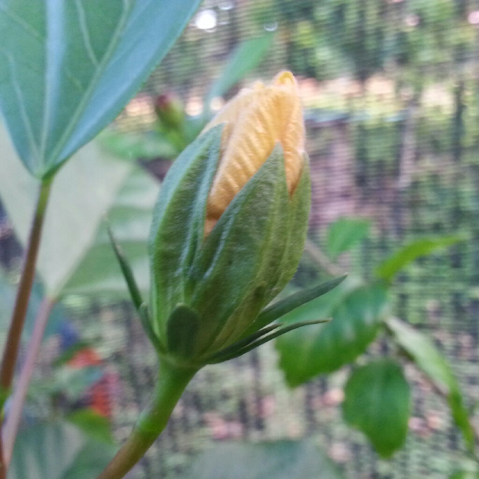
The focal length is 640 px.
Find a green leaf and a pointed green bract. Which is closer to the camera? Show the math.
Green leaf: pixel (331, 335), depth ≈ 21.2 cm
Pointed green bract: pixel (294, 302), depth ≈ 11.1 cm
Comparison: 11.1 < 21.2
Answer: pointed green bract
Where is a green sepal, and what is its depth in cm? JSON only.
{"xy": [180, 224], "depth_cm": 11.1}
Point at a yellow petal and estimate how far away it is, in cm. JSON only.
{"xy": [257, 139], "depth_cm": 10.6}
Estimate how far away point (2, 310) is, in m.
0.238
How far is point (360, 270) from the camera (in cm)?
28.6
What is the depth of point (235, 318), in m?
0.109
